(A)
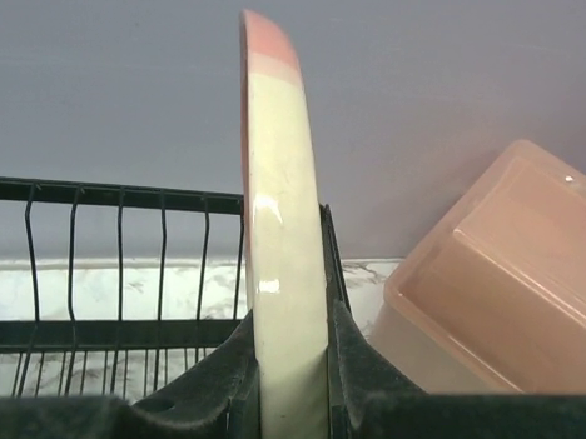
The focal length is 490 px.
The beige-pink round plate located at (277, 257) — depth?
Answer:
0.097 metres.
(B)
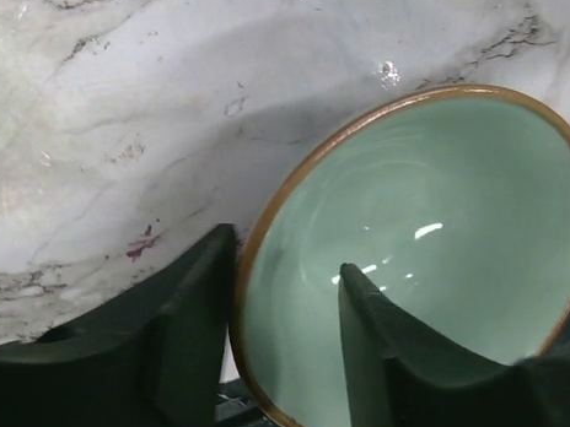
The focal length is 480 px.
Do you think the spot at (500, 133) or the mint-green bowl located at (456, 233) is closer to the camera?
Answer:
The spot at (500, 133).
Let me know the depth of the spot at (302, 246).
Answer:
0.164 metres.
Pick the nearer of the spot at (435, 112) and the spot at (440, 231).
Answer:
The spot at (435, 112).
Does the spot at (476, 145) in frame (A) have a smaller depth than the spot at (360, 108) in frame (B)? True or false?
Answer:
False.
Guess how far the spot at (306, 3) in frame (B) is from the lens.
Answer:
0.158 metres.
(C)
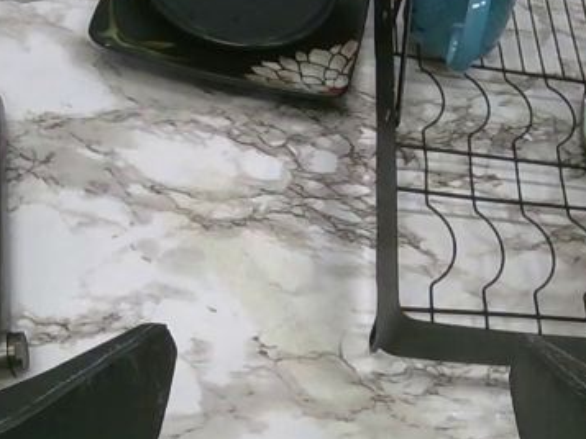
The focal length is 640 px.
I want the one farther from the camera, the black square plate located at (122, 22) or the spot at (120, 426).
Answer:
The black square plate located at (122, 22).
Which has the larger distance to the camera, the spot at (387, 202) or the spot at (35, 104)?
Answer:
The spot at (35, 104).
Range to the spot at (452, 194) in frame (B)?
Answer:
0.170 metres.
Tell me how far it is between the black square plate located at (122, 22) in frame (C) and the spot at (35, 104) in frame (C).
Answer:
0.088 metres.
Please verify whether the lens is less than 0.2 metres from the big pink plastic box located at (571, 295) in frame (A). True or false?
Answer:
False.
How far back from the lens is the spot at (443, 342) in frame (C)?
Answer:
0.347 metres.
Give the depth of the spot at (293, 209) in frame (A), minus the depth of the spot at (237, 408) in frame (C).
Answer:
-0.273 metres.
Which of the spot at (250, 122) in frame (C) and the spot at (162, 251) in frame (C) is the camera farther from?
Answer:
The spot at (250, 122) in frame (C).
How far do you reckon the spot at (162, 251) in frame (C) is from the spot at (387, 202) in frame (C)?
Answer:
0.147 metres.
